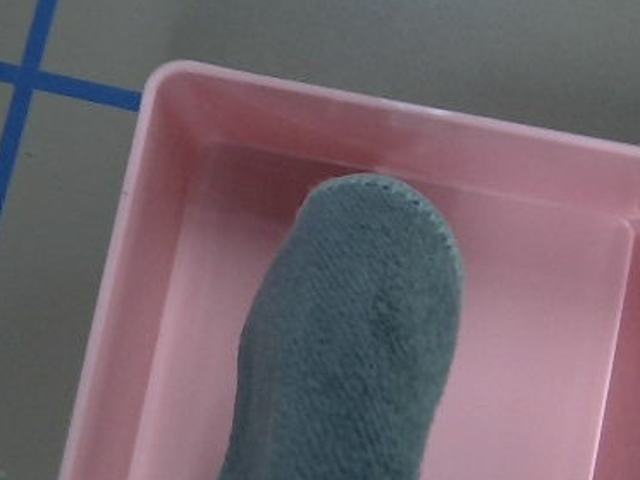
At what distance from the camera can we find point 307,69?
1.351 ft

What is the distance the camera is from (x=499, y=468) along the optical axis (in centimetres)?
40.2

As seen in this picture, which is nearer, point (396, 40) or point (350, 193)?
point (350, 193)

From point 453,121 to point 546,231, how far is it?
12.6cm

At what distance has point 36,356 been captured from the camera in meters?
0.397

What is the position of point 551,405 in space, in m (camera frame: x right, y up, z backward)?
(0.115, -0.082, -0.405)

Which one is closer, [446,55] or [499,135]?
[499,135]

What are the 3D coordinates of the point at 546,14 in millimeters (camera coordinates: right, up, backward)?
(117, 117, -420)

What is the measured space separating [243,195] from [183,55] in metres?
0.080

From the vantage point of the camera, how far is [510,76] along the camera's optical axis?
417 millimetres

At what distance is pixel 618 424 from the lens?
39.1 cm

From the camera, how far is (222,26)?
1.349 feet

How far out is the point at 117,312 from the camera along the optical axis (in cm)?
31.0

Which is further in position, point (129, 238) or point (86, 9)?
point (86, 9)

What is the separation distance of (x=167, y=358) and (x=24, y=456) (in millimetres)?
87

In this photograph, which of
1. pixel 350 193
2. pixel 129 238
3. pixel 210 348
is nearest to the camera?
pixel 350 193

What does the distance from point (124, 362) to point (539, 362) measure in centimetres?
20.5

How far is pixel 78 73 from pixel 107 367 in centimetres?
17.1

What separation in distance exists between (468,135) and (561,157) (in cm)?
4.0

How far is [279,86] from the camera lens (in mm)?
307

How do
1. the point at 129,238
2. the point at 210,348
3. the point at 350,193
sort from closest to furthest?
1. the point at 350,193
2. the point at 129,238
3. the point at 210,348

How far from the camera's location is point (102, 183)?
403 mm

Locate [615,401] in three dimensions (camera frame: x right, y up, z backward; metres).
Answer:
(0.144, -0.079, -0.399)
